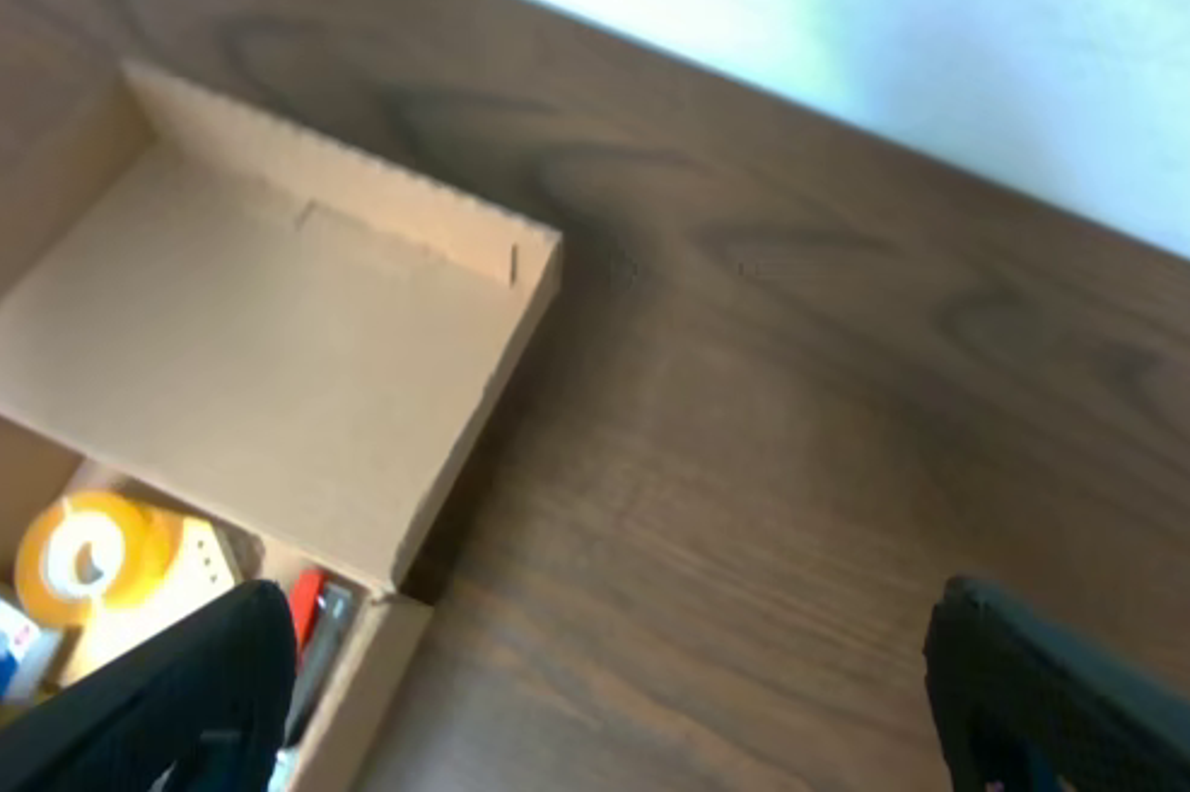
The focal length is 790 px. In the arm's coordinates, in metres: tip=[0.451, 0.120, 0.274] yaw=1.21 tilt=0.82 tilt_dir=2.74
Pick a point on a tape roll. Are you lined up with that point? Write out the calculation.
Tape roll: pixel (95, 549)
Going straight down, the gripper lands at: (581, 664)
Offset right in the image: about -0.208 m
Offset up in the image: about 0.044 m
Image right, in the arm's axes = (cos(yaw), sin(yaw)) = (cos(1.21), sin(1.21)) = (0.353, 0.936)
Image up, in the arm's axes = (-sin(yaw), cos(yaw)) = (-0.936, 0.353)
Move = offset right * image right + offset up * image up = -0.208 * (0.353, 0.936) + 0.044 * (-0.936, 0.353) = (-0.115, -0.179) m
Target = tip + move = (0.451, 0.120) + (-0.115, -0.179) = (0.336, -0.059) m
Distance to move = sqrt((-0.115)^2 + (-0.179)^2) = 0.213 m
Lined up (within 0.02 m)? 0.213 >= 0.02, so no
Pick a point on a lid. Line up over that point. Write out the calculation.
Lid: pixel (225, 300)
Going straight down, the gripper lands at: (581, 664)
Offset right in the image: about -0.143 m
Offset up in the image: about 0.133 m
Image right, in the arm's axes = (cos(yaw), sin(yaw)) = (cos(1.21), sin(1.21)) = (0.353, 0.936)
Image up, in the arm's axes = (-sin(yaw), cos(yaw)) = (-0.936, 0.353)
Move = offset right * image right + offset up * image up = -0.143 * (0.353, 0.936) + 0.133 * (-0.936, 0.353) = (-0.175, -0.087) m
Target = tip + move = (0.451, 0.120) + (-0.175, -0.087) = (0.276, 0.033) m
Distance to move = sqrt((-0.175)^2 + (-0.087)^2) = 0.195 m
Already lined up (within 0.02 m)? 0.195 >= 0.02, so no
